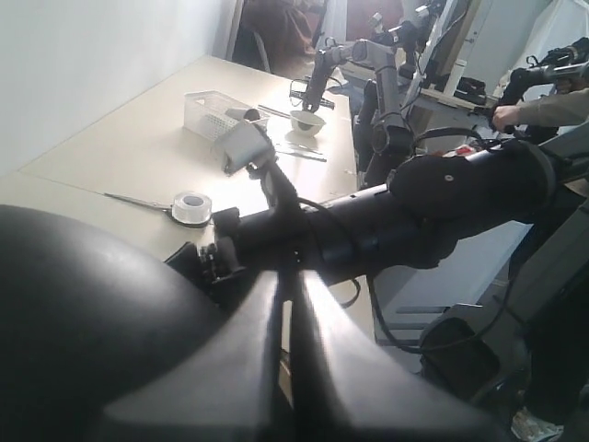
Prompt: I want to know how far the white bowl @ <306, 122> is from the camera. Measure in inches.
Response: About 50.5 in

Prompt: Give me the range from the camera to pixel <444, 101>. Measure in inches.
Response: About 88.1 in

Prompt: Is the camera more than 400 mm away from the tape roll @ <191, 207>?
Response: Yes

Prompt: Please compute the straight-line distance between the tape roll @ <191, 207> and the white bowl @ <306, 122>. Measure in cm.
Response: About 60.3 cm

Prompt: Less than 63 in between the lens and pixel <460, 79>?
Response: No

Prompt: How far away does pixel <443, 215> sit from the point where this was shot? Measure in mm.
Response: About 388 mm

